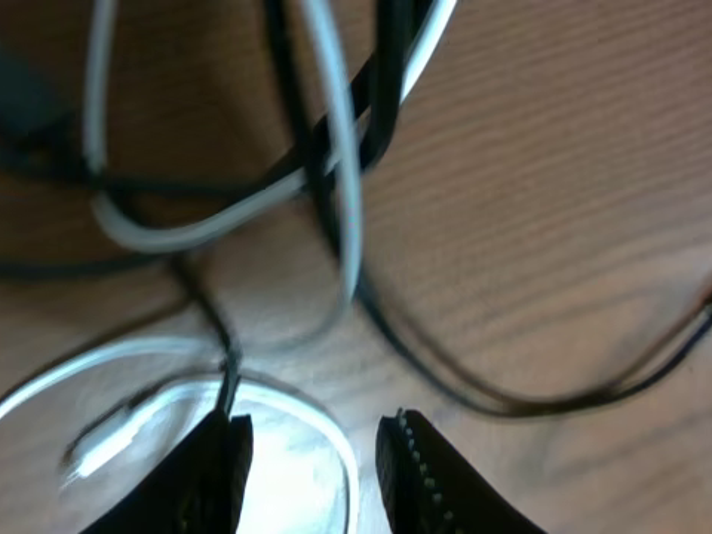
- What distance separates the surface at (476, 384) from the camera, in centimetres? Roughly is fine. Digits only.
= 18
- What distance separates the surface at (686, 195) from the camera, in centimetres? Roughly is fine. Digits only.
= 21
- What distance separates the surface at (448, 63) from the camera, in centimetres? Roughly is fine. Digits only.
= 16
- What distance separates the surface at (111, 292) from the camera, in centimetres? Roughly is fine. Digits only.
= 14
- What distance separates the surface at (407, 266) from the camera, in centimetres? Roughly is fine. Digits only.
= 17
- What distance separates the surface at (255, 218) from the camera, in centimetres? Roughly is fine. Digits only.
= 15
